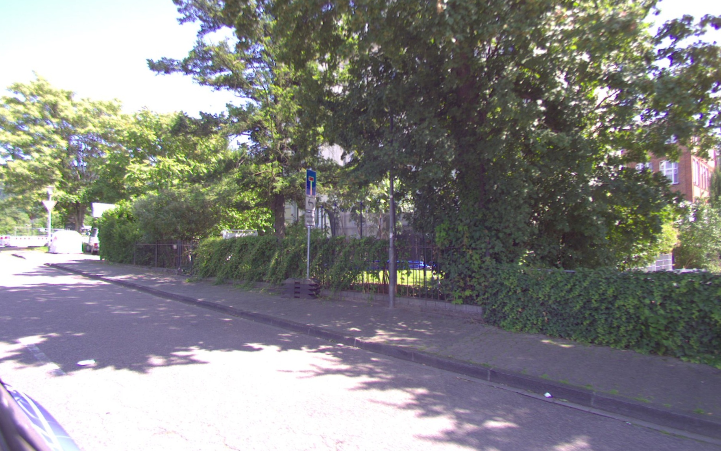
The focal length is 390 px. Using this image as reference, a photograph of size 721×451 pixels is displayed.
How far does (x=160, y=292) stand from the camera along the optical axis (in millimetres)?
10166

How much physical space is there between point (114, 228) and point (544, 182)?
62.1 ft

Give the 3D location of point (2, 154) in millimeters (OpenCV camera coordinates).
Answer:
(-30318, -5810, 32767)

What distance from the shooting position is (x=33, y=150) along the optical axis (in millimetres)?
29071

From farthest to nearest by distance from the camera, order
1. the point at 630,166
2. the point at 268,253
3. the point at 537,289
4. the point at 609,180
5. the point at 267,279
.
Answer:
the point at 268,253 > the point at 267,279 > the point at 630,166 > the point at 609,180 > the point at 537,289

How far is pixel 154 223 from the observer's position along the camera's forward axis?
50.9 feet

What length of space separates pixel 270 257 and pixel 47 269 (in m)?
12.6

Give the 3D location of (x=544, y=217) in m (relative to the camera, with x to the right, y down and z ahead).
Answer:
(3.67, -0.16, 7.92)

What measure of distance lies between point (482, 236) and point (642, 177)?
11.9 feet

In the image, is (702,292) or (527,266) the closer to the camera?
(702,292)

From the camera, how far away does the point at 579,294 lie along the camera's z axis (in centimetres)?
567

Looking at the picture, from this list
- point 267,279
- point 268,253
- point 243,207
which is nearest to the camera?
point 267,279

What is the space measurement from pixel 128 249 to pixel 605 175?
1832 centimetres

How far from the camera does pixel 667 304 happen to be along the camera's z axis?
5032 mm

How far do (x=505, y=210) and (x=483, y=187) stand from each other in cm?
58

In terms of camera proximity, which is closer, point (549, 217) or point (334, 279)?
point (549, 217)

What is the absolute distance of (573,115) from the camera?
6.01 m

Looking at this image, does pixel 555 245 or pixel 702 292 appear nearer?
pixel 702 292

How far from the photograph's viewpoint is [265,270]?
35.1ft

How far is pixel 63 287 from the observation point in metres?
11.0

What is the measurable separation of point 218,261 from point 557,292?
967cm

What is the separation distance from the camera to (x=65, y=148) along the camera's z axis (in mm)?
29968

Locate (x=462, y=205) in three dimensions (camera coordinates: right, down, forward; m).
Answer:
(1.99, -0.39, 7.72)
